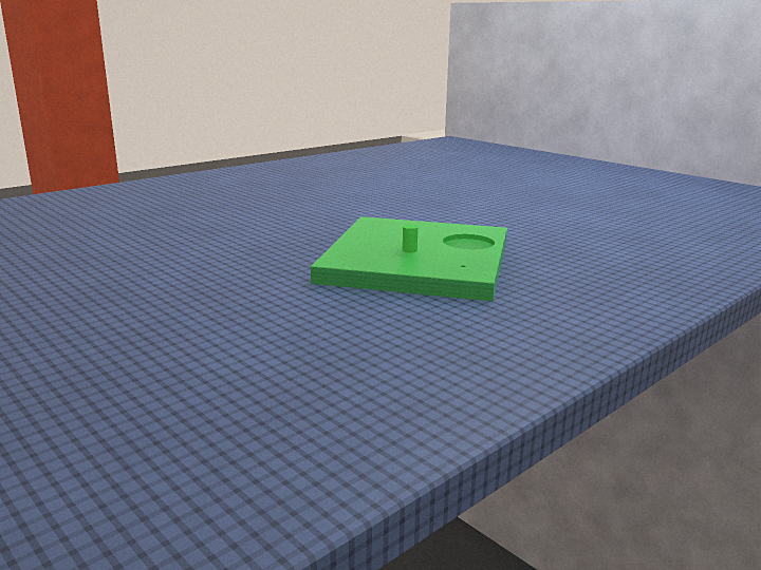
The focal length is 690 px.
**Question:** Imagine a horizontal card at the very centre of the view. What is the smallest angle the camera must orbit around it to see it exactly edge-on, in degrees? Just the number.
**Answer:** 21

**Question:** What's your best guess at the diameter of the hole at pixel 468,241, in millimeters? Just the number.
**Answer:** 47

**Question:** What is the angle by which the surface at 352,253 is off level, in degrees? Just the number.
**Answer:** 0

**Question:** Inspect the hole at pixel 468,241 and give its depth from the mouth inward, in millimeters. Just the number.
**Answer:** 5

